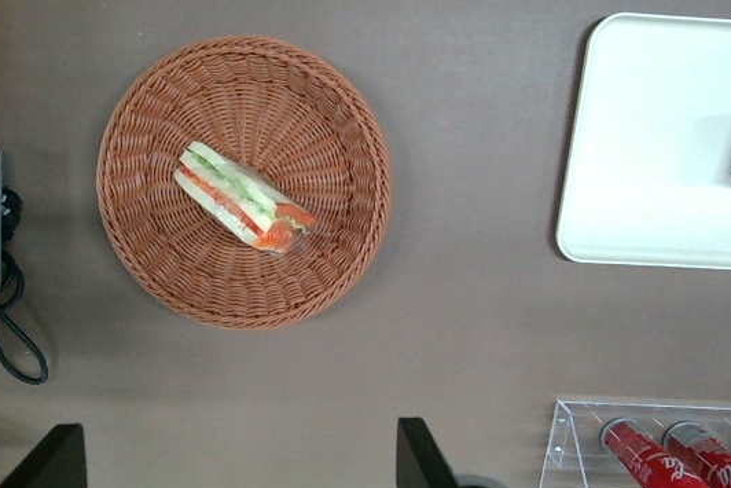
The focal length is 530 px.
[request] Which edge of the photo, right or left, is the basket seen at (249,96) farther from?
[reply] right
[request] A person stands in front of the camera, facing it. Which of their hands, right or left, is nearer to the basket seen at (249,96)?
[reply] right
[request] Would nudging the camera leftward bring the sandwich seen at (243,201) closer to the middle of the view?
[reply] yes
